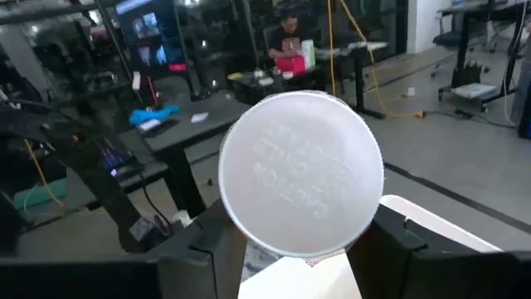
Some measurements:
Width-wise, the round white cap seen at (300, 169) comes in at 46 millimeters.
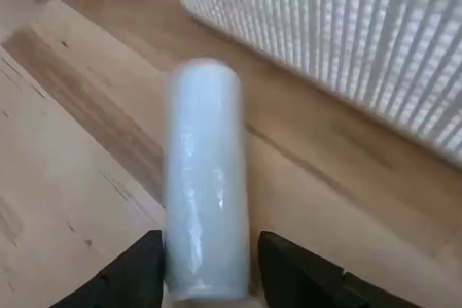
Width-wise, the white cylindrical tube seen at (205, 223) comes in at 27 millimeters.
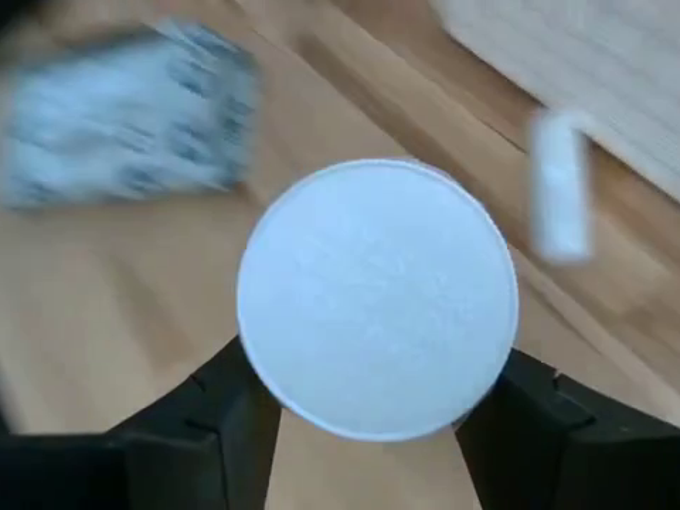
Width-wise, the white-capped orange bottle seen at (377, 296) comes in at 46 millimeters.
